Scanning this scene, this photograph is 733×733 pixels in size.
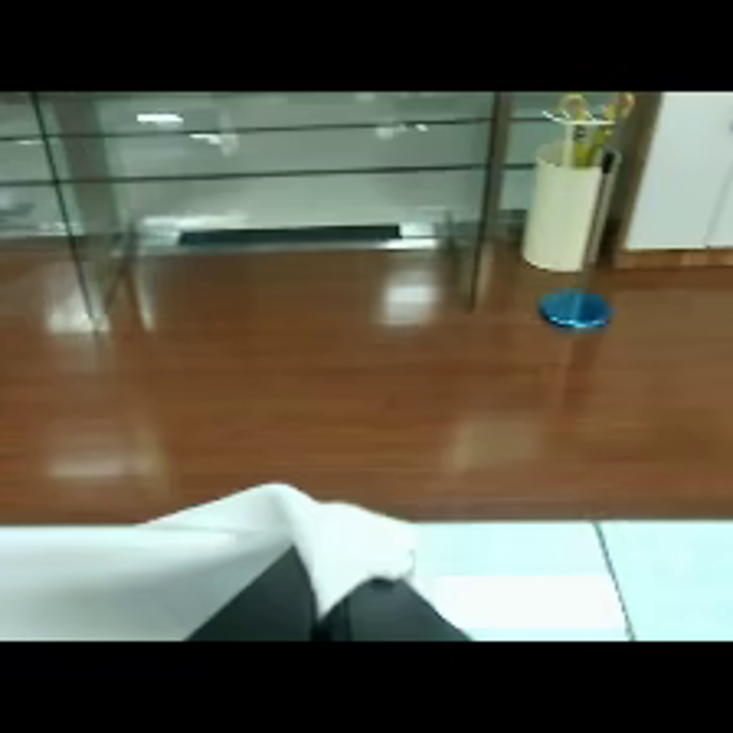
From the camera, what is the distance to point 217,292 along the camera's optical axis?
4.317ft

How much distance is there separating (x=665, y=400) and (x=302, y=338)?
1.797 ft

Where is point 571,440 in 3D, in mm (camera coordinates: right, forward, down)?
(342, 1014, 44)

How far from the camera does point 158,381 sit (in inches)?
44.73

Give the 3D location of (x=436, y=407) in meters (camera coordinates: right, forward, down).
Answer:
(0.170, 1.072, 0.000)

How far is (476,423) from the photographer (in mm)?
1044

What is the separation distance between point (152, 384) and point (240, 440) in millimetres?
192

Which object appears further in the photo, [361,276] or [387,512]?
[361,276]

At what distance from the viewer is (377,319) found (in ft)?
4.089

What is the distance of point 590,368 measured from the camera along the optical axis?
1131 millimetres

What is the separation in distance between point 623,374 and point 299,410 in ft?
1.595

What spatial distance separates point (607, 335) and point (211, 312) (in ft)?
2.123

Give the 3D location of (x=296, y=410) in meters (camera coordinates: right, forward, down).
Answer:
(-0.032, 1.076, 0.005)

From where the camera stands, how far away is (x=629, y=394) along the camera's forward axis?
42.61 inches

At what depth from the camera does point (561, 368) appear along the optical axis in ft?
3.716

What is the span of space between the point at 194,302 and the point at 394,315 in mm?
345

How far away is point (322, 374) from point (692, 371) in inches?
21.67

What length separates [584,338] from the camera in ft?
3.896

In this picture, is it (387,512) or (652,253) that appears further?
(652,253)

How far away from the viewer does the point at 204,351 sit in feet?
3.902
